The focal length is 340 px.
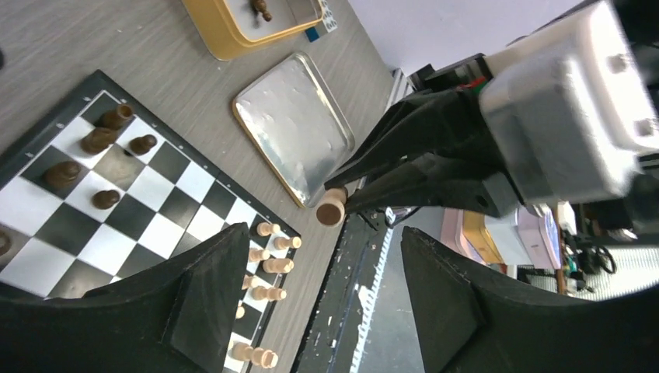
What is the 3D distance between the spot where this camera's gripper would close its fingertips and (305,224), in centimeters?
33.3

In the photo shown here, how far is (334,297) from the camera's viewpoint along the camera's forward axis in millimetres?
504

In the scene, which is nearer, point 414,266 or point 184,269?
point 184,269

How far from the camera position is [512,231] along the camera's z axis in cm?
75.9

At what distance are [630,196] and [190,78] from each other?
0.388 m

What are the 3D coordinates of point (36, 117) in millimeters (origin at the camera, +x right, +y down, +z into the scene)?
(-232, -55, 263)

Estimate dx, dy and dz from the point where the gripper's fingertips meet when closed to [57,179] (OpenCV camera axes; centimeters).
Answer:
(-19.9, -2.4, 9.8)

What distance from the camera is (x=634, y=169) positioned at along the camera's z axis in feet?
0.287

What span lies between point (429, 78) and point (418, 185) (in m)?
0.071

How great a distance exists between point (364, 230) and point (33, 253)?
0.441 m

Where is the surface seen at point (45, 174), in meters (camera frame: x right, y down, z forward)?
(-0.213, -0.010, 0.249)

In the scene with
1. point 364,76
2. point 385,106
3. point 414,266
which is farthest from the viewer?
point 385,106

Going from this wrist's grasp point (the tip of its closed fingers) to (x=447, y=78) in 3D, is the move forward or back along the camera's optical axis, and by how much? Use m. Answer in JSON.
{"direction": "forward", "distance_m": 0.043}

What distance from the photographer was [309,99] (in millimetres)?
524

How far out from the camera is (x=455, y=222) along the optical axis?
83.9 cm

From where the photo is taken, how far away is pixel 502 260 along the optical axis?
85.4 centimetres

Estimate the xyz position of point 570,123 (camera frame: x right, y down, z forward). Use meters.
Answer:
(0.064, -0.017, 0.088)

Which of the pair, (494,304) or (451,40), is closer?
(494,304)

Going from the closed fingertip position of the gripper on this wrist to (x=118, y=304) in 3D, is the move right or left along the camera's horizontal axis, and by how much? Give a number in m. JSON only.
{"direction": "left", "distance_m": 0.033}

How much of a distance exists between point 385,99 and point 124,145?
548mm

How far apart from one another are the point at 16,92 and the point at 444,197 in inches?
12.70

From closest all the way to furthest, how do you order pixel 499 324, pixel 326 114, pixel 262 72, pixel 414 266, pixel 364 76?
pixel 499 324 < pixel 414 266 < pixel 262 72 < pixel 326 114 < pixel 364 76

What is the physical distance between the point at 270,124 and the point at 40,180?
25.8 cm

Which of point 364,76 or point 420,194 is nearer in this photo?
point 420,194

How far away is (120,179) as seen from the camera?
28.9cm

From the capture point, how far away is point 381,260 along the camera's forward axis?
611 millimetres

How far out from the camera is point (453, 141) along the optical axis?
14.7 centimetres
